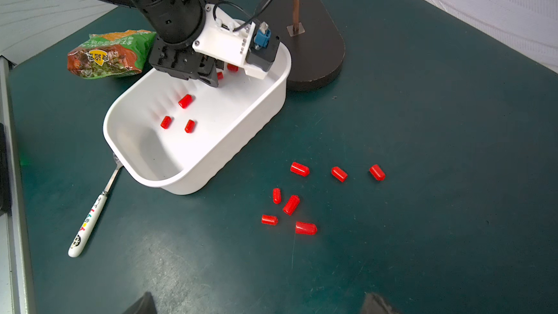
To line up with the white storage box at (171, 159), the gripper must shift left.
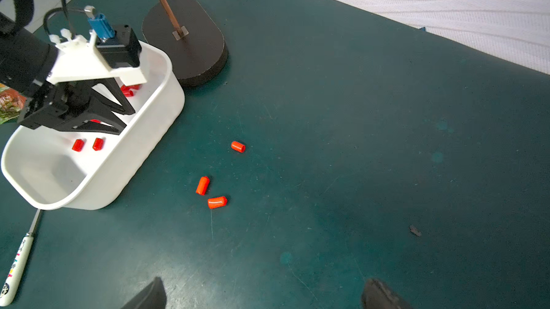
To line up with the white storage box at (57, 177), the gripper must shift left.
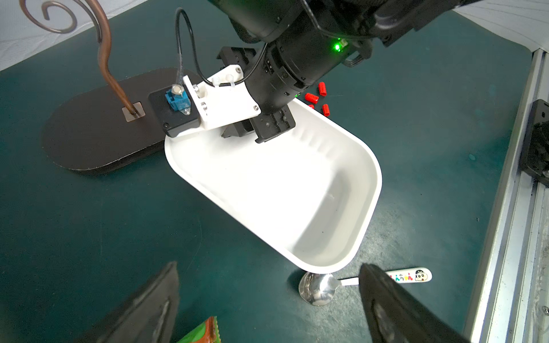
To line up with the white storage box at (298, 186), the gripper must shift right.
